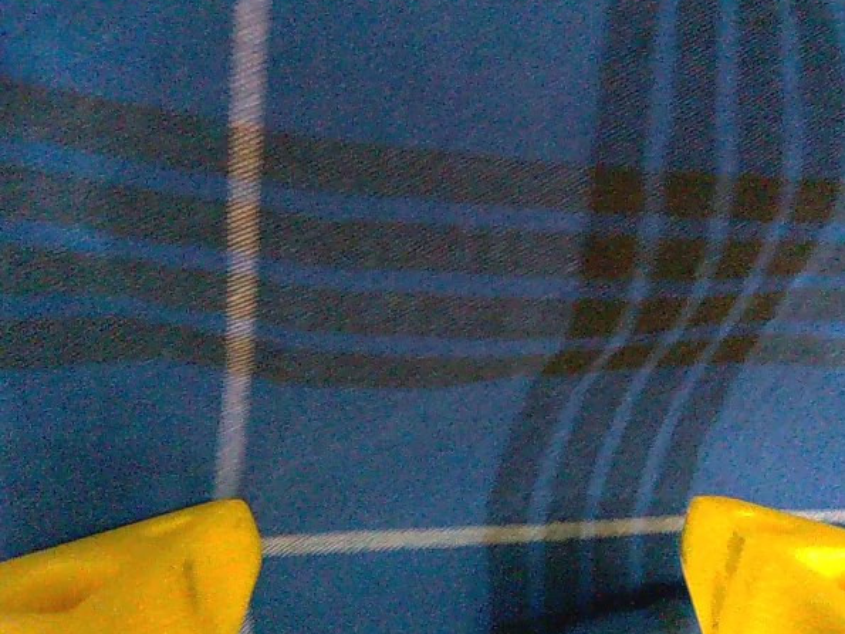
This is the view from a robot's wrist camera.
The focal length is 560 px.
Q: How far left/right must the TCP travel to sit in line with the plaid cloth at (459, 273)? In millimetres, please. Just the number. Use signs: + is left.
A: 1
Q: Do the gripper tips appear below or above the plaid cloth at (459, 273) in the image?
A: below
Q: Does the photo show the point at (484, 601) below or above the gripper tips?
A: below
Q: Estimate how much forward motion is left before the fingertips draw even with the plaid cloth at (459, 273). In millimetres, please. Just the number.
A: 13
